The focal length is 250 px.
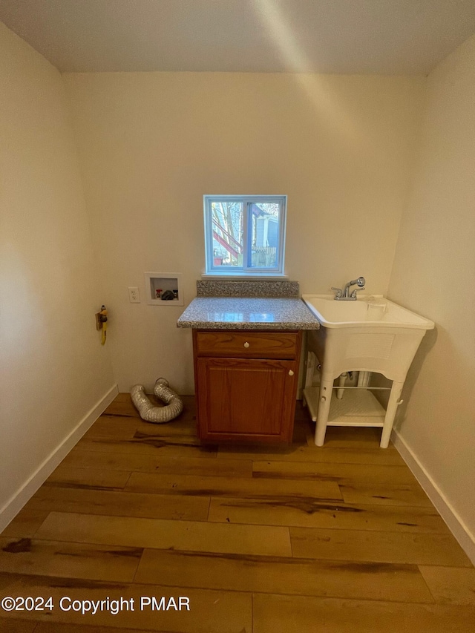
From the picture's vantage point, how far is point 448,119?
123 centimetres

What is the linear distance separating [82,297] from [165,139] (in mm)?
1109

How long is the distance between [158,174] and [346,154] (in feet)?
3.77

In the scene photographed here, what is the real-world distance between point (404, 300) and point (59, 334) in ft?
6.78

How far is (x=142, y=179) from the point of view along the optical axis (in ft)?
5.16

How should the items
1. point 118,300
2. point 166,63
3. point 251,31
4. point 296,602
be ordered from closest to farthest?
point 296,602 < point 251,31 < point 166,63 < point 118,300

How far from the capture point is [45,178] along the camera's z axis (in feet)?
4.27

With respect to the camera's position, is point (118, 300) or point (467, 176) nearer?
point (467, 176)

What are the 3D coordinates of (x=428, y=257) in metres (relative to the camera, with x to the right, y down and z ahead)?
(1.03, -0.32, 1.35)

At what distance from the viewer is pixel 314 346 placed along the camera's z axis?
160cm

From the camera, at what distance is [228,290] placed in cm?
172

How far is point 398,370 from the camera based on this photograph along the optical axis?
136 cm

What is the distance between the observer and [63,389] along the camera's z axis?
1472mm

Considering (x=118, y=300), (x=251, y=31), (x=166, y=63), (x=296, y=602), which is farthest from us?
(x=118, y=300)

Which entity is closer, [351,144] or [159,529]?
[159,529]

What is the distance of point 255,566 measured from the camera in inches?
39.4

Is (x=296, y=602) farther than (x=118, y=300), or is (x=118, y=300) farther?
(x=118, y=300)

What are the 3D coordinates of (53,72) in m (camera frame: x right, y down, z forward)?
(-0.99, -1.31, 1.34)

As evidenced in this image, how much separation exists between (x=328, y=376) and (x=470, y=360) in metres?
0.61

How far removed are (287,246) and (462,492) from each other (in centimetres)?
152

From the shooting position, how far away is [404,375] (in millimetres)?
1361

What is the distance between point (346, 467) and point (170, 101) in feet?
7.71

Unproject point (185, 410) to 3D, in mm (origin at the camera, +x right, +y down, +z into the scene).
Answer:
(-396, 708, 1888)
